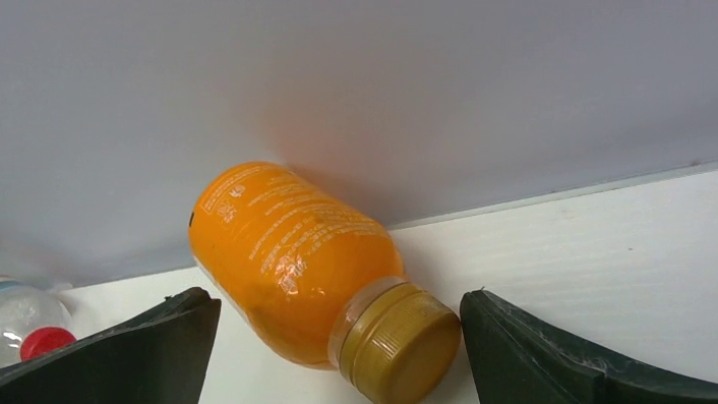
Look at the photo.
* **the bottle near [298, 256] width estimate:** 5.6 cm
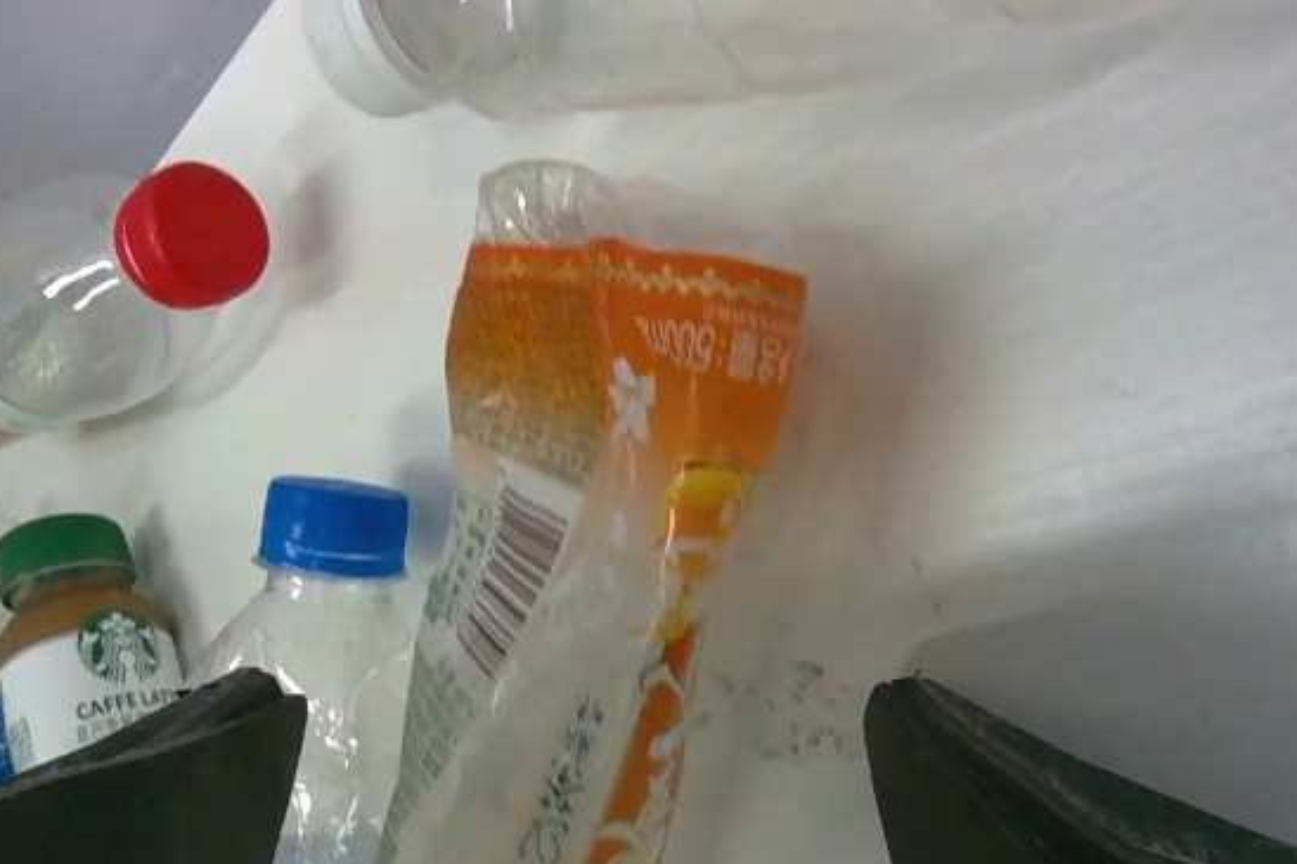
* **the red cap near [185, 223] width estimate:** 3.3 cm
